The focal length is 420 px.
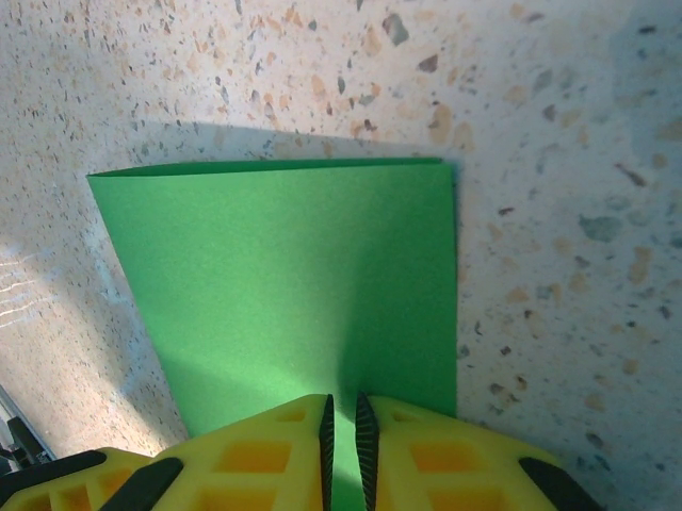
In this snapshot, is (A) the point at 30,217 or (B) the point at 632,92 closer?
(B) the point at 632,92

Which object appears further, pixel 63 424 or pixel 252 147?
pixel 63 424

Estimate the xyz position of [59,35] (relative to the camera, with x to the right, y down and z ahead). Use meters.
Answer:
(-0.087, -0.069, 0.126)

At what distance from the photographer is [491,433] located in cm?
7.0

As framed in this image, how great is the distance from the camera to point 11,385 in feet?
1.375

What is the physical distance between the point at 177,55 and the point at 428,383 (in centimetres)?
9.0

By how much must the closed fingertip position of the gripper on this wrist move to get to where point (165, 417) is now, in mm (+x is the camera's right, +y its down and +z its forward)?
(-75, 32, 80)

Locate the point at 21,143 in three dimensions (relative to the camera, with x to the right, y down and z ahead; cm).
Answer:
(-13.8, -5.0, 17.7)

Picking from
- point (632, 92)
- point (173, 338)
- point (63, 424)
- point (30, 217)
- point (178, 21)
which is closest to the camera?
point (632, 92)

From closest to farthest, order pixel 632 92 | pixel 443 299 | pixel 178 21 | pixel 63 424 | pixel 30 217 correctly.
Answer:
pixel 632 92, pixel 443 299, pixel 178 21, pixel 30 217, pixel 63 424

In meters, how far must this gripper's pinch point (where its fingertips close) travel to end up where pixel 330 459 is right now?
0.010

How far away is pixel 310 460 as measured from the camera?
63 mm

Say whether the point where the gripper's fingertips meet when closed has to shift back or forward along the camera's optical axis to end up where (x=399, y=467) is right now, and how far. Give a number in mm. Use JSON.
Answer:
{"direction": "back", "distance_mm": 33}

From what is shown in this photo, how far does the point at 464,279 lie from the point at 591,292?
1.8cm

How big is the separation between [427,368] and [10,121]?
0.204 meters

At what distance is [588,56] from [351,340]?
6.1 centimetres

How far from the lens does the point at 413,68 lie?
0.203ft

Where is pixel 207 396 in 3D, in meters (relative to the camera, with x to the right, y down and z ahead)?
(-0.042, 0.043, 0.130)

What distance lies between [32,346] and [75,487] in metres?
0.209

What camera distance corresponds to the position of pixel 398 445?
6.6 centimetres

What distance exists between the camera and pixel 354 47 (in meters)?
0.067

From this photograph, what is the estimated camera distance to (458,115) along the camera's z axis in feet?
0.197

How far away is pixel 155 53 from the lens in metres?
0.100

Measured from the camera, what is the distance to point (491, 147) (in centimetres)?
5.9

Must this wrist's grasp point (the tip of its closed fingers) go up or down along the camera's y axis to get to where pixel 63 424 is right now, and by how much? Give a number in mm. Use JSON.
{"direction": "down", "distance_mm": 90}

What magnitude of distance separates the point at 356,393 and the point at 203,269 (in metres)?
0.049
